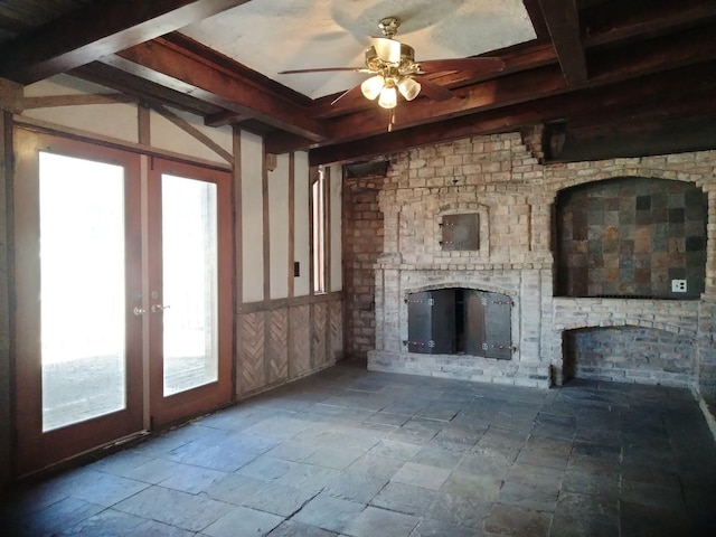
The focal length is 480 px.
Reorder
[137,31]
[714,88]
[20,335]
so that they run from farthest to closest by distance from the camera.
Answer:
[714,88] > [20,335] > [137,31]

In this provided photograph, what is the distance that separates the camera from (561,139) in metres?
5.66

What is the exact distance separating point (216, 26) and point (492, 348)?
4332mm

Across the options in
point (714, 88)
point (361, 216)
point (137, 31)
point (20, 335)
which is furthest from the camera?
point (361, 216)

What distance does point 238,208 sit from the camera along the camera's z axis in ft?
15.9

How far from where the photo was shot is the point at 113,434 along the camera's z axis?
3.63m

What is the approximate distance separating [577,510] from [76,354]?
3389mm

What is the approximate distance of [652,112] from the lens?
4816 mm

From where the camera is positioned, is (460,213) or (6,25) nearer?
(6,25)

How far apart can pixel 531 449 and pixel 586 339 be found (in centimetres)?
260

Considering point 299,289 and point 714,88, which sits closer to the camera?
point 714,88

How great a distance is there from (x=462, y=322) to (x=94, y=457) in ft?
13.8

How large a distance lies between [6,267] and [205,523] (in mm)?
1968

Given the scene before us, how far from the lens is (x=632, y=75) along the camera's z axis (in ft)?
12.0

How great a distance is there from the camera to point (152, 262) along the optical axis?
3.92 meters

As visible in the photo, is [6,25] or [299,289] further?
[299,289]

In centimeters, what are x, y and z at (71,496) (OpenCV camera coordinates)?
(-173, 137, 292)

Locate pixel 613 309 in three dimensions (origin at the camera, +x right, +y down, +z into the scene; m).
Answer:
(2.73, 0.44, 5.16)

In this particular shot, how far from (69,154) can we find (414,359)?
14.0 feet

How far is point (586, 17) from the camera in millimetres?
3023

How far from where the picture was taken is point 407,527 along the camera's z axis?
2.56m

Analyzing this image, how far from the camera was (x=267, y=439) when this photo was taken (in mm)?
3838

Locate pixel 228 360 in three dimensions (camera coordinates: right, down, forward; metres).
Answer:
(-1.26, 0.90, 4.73)
